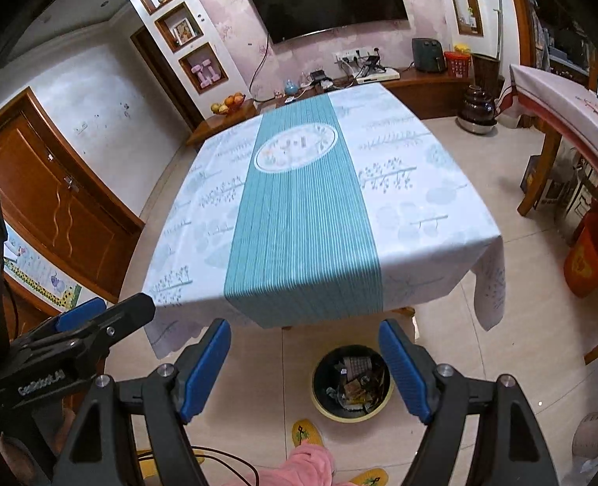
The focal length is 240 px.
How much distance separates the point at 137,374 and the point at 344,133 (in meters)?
1.649

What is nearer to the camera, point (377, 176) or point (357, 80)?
point (377, 176)

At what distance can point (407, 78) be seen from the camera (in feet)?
4.317

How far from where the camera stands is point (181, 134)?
2.955 metres

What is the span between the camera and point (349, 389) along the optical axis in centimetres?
63.8

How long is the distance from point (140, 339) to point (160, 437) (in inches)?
65.52

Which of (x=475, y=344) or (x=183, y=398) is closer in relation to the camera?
(x=183, y=398)

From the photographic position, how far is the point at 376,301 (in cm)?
34.9

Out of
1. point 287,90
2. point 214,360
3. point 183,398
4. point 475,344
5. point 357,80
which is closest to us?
point 183,398

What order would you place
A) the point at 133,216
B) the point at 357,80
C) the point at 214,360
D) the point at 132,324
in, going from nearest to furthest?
the point at 214,360 → the point at 132,324 → the point at 357,80 → the point at 133,216

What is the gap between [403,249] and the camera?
0.286 m

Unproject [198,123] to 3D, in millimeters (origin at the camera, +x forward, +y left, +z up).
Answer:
(3090, 1513, 1828)

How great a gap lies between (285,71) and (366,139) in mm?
1649

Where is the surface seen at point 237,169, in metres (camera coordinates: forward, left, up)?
(0.553, 0.150, 0.180)

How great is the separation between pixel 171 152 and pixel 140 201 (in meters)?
0.929

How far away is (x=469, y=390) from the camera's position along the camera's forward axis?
0.056 metres

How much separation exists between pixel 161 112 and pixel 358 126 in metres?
3.241

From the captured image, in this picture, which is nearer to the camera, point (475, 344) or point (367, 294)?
point (367, 294)

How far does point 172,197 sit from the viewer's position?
2.172 meters

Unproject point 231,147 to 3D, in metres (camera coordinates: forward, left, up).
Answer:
(0.650, 0.198, 0.282)

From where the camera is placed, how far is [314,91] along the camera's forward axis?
1564mm

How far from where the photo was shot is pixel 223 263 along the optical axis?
38.0cm

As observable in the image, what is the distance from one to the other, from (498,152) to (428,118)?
0.623 metres
